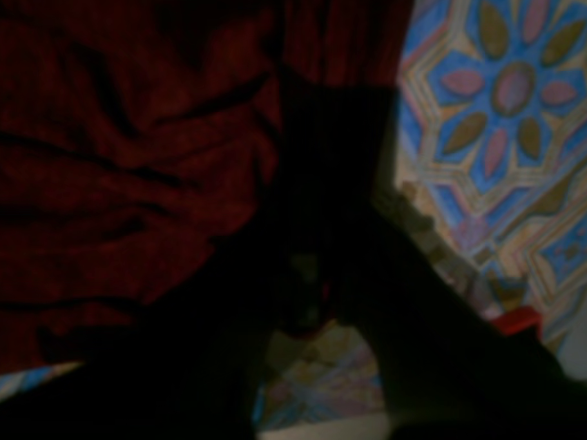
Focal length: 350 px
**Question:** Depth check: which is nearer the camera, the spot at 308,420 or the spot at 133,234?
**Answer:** Weighing the spot at 308,420 against the spot at 133,234 for camera distance, the nearer is the spot at 133,234.

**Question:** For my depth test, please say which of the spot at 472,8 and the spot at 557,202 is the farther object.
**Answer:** In this photo, of the spot at 472,8 and the spot at 557,202, the more distant one is the spot at 557,202.

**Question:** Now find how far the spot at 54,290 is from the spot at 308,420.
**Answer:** The segment joining the spot at 308,420 and the spot at 54,290 has a length of 11.7 centimeters.

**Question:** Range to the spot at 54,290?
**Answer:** Measured from the camera, the spot at 54,290 is 11.0 centimeters away.

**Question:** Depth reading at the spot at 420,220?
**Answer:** In camera coordinates, the spot at 420,220 has a depth of 13.0 centimeters.

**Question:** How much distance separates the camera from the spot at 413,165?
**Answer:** The camera's distance to the spot at 413,165 comes out to 12.1 centimeters.

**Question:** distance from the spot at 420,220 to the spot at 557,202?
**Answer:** Between the spot at 420,220 and the spot at 557,202, the distance is 6.5 centimeters.

